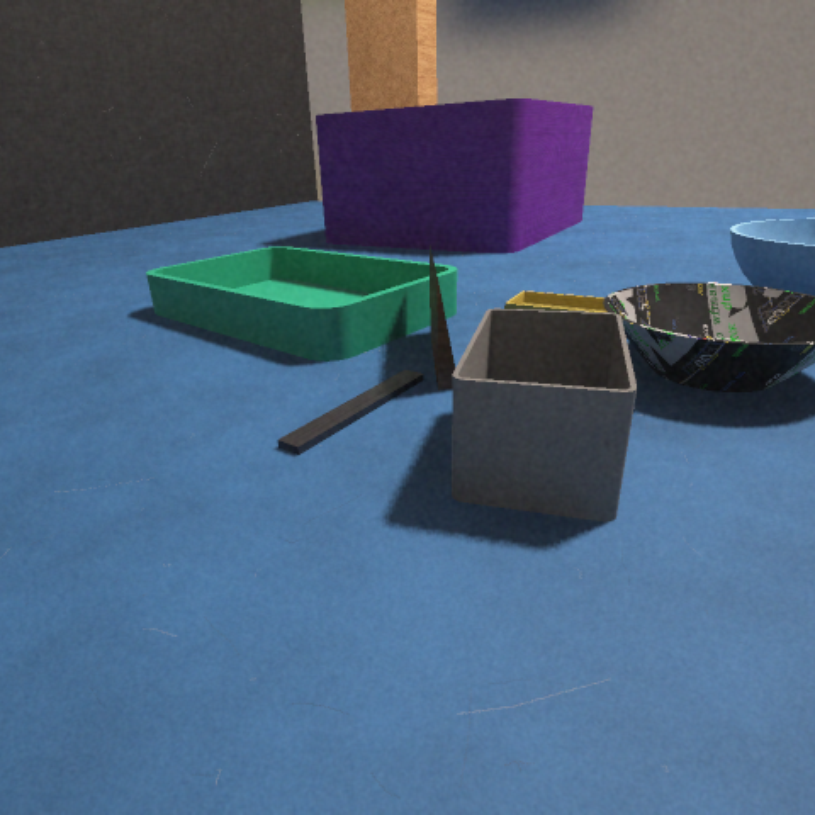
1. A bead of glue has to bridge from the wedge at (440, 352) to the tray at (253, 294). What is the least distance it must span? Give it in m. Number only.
0.008
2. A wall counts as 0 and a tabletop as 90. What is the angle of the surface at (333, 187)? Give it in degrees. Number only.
0
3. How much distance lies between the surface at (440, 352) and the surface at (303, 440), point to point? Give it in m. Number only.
0.082
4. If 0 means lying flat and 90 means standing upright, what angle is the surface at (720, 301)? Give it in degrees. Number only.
51
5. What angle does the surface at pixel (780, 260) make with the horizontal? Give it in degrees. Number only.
70
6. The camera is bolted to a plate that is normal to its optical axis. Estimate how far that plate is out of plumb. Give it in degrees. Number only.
25
